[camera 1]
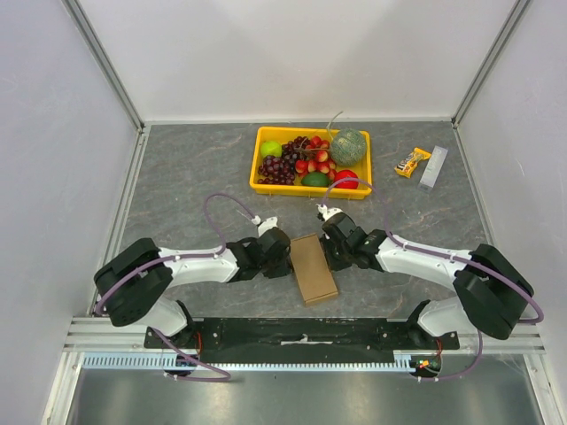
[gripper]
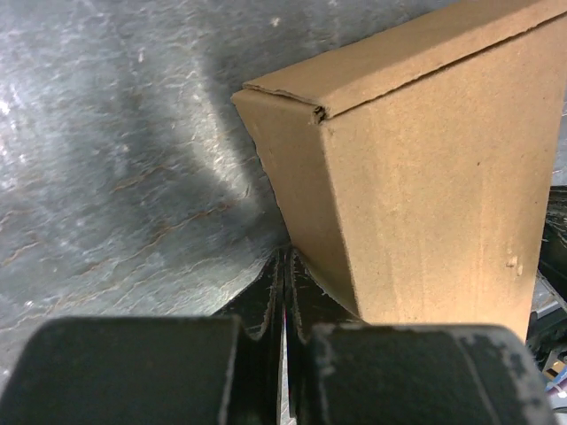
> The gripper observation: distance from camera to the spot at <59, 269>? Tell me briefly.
The depth is 11.3 centimetres.
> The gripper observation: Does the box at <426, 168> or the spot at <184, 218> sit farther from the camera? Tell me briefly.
Farther: the spot at <184, 218>
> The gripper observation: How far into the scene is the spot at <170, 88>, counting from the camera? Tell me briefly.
About 10.7 centimetres from the camera.
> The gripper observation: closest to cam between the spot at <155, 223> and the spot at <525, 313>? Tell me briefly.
The closer one is the spot at <155, 223>.
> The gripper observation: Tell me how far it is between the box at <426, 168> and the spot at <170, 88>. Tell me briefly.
It comes to 8.0 centimetres.
